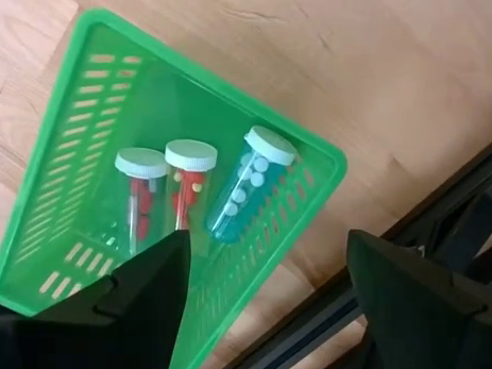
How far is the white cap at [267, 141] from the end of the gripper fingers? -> about 69 millimetres
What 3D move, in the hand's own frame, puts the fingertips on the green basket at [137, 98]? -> left: 66 millimetres, up: 35 millimetres, forward: 92 millimetres
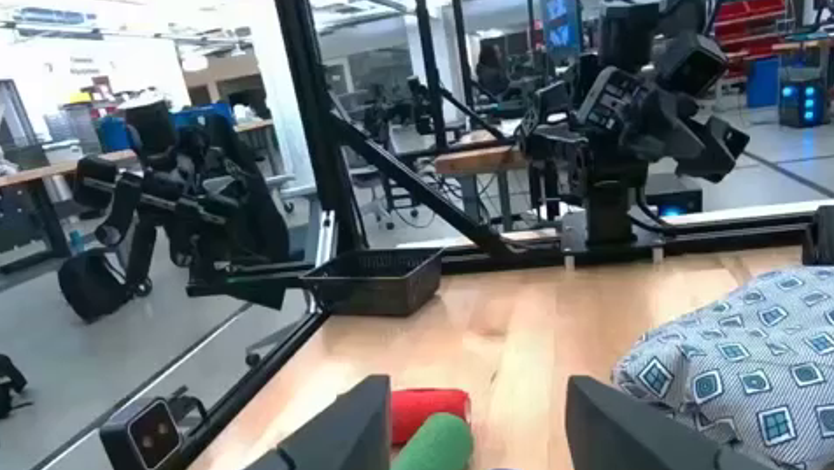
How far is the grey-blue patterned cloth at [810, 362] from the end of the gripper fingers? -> about 307 millimetres
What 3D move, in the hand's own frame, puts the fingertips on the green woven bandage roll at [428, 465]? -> left: 14 millimetres, down: 157 millimetres, forward: 193 millimetres
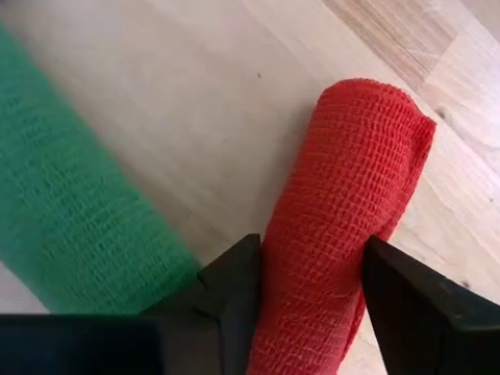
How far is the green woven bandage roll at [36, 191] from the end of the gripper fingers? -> about 75 millimetres
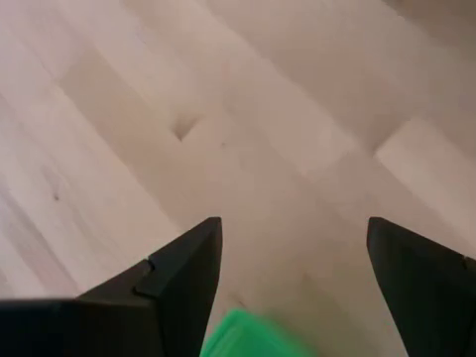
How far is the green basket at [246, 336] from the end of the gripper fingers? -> about 150 millimetres
